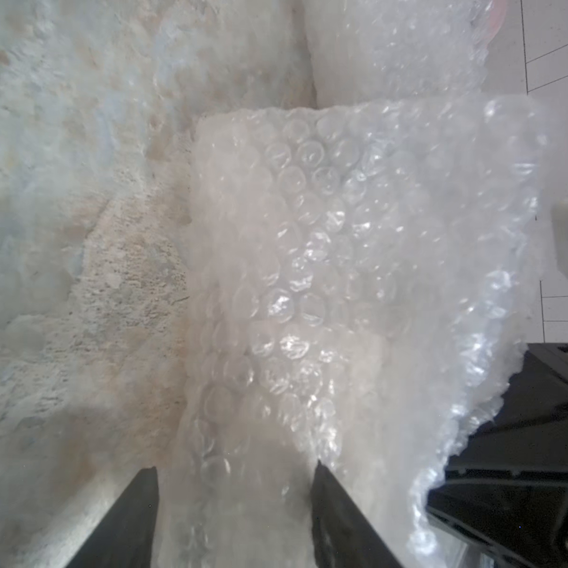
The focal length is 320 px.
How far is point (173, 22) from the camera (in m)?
0.121
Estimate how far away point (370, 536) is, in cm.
6.5
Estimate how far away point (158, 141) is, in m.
0.115
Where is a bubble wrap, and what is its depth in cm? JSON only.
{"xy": [387, 48], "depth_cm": 14.6}
